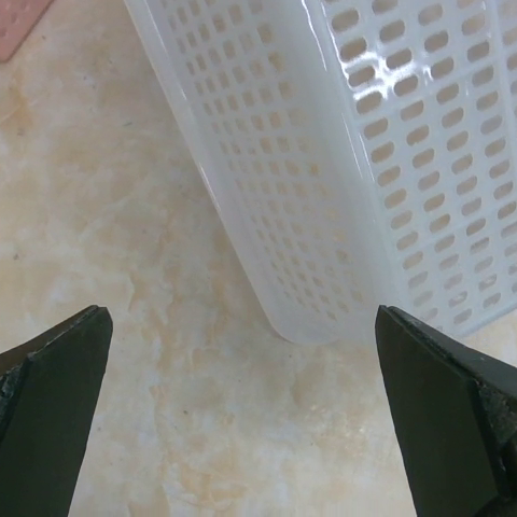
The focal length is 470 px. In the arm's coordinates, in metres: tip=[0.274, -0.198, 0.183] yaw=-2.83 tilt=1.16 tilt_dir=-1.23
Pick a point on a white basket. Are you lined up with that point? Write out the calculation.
White basket: pixel (437, 148)
Spot straight below the gripper: (257, 359)
Offset right in the picture ≈ 0.071 m
Offset up in the picture ≈ 0.062 m
Picture right, in the arm's axes = (cos(yaw), sin(yaw)) = (cos(-2.83), sin(-2.83)) = (-0.952, -0.307)
Picture up, in the arm's axes = (-sin(yaw), cos(yaw)) = (0.307, -0.952)
Move = offset right · picture right + offset up · picture up = 0.071 · (-0.952, -0.307) + 0.062 · (0.307, -0.952) = (-0.049, -0.081) m
Target = tip + move = (0.274, -0.198) + (-0.049, -0.081) = (0.225, -0.279) m
Length of the move = √((-0.049)² + (-0.081)²) = 0.095 m
Lined up (within 0.02 m)? 0.095 ≥ 0.02, so no
